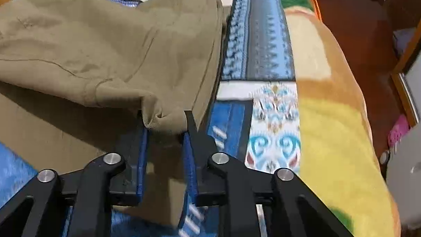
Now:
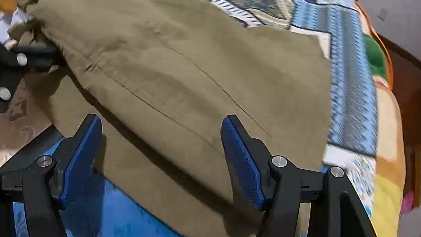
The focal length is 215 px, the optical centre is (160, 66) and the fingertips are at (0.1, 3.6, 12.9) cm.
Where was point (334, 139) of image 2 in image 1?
[236, 75]
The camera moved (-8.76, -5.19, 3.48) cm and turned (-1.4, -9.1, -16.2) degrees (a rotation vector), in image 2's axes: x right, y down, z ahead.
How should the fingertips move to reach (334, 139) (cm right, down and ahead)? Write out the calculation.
Match in image 1: (236, 75)
Lens distortion: too large to triangulate
Estimated depth ≈ 17.3 cm
Right of the camera ≈ 19.9 cm
Down from the camera ≈ 8.4 cm
From the fingertips = (right, down, depth) − fingertips = (19.9, 8.4, 17.3) − (0.1, 3.6, 12.9) = (19.8, 4.8, 4.4) cm
Would closing now pinch that exact spot? no
